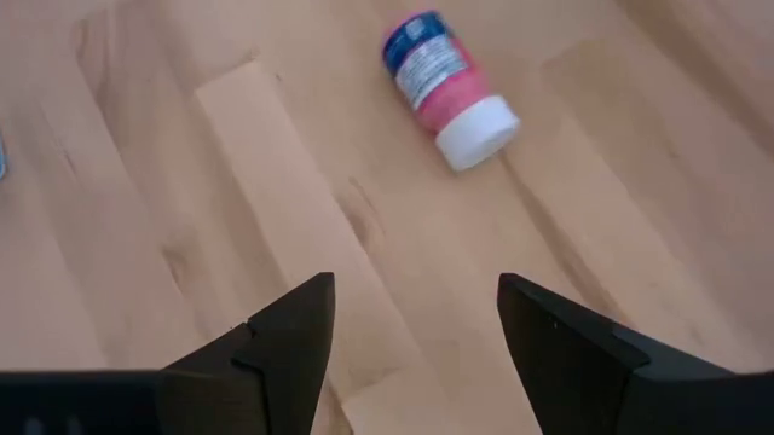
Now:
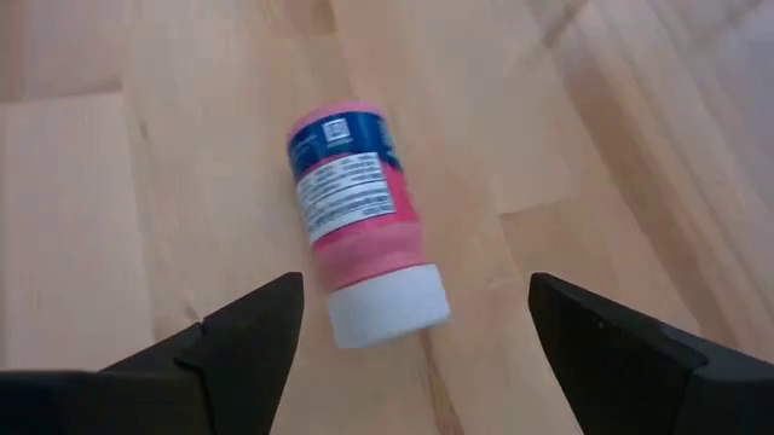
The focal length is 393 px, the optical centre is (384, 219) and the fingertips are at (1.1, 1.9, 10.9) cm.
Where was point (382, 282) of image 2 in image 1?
[468, 113]
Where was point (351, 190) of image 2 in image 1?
[435, 62]
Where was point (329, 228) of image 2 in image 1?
[427, 92]
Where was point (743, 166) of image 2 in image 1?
out of view
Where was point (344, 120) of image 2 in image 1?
[419, 19]
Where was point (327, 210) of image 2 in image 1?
[423, 81]
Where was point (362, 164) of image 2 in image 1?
[438, 43]
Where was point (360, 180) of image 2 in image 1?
[439, 53]
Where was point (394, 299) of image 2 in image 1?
[479, 117]
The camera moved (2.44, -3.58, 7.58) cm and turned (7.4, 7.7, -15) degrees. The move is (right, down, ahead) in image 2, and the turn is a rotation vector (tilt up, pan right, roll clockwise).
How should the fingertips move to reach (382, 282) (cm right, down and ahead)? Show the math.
Same point in image 1: (468, 113)
Lens distortion: small
With the camera's turn undone = (468, 113) rotated by (-7.4, -7.7, 15) degrees = (430, 184)
Shift in y = 184 − 282 = -98 px
Pixels from centre = 184 − 219 = -35 px
Depth = (focal length × move down − pixels from centre × move ahead) ÷ shift = (393 × (-3.58) − (-35) × 7.58) ÷ (-98) = (-1406.94 − (-265.3)) ÷ (-98) = -1141.64 ÷ (-98) = 11.6 cm
Right of the camera = (x − centre x) × depth ÷ focal length = (382 − 384) × 11.6 ÷ 393 = -0.1 cm
Down from the camera = (y − centre y) × depth ÷ focal length = (282 − 219) × 11.6 ÷ 393 = 1.9 cm
Offset = (right, down, depth) − fingertips = (-0.1, 1.9, 11.6) − (1.1, 1.9, 10.9) = (-1.2, 0.0, 0.7) cm
Between the fingers? maybe
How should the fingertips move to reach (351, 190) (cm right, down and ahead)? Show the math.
Same point in image 1: (435, 62)
Lens distortion: small
With the camera's turn undone = (435, 62) rotated by (-7.4, -7.7, 15) degrees = (412, 130)
Shift in x = 412 − 351 = 61 px
Pixels from centre = 412 − 384 = 28 px
Depth = (focal length × move right − pixels from centre × move ahead) ÷ shift = (393 × 2.44 − 28 × 7.58) ÷ 61 = (958.92 − 212.24) ÷ 61 = 746.68 ÷ 61 = 12.2 cm
Right of the camera = (x − centre x) × depth ÷ focal length = (351 − 384) × 12.2 ÷ 393 = -1.0 cm
Down from the camera = (y − centre y) × depth ÷ focal length = (190 − 219) × 12.2 ÷ 393 = -0.9 cm
Offset = (right, down, depth) − fingertips = (-1.0, -0.9, 12.2) − (1.1, 1.9, 10.9) = (-2.1, -2.8, 1.3) cm
Between the fingers? no
